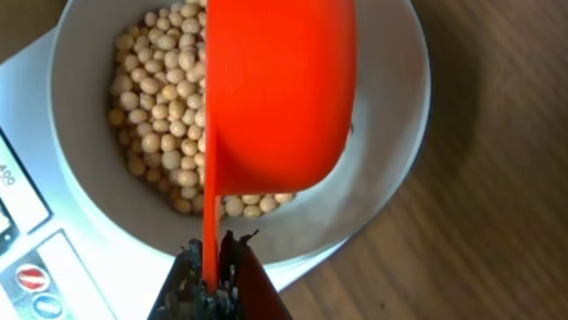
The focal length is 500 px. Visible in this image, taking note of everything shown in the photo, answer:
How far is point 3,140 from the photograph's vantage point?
0.205 meters

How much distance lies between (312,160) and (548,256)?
0.186 m

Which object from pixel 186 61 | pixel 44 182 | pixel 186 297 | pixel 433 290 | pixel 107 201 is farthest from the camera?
pixel 433 290

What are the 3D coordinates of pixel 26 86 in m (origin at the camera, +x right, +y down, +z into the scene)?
(-0.116, -0.033, 0.206)

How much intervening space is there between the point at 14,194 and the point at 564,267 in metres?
0.245

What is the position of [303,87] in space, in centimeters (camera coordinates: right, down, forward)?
(0.3, -1.4, 9.4)

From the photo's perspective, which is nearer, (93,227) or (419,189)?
(93,227)

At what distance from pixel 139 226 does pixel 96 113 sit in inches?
1.80

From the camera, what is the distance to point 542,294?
243 millimetres

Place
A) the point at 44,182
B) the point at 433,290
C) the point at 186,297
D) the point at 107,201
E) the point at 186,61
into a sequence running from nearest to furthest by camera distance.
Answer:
1. the point at 186,297
2. the point at 107,201
3. the point at 186,61
4. the point at 44,182
5. the point at 433,290

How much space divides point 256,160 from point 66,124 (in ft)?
0.278

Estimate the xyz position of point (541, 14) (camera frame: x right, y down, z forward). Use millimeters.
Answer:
(121, -70, 253)

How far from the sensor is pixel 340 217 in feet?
0.549

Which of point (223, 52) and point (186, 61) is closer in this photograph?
point (223, 52)

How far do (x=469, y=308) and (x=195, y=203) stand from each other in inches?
5.31

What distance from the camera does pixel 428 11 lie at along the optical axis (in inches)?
9.76

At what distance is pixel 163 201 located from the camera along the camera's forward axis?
0.181 m

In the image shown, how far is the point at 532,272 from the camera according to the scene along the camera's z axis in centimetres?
24.4

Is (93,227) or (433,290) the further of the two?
(433,290)

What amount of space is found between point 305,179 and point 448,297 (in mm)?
161

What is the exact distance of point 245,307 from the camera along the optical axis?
0.073 metres

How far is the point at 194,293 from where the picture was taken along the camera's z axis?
77 mm

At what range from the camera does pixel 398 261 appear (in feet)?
0.782
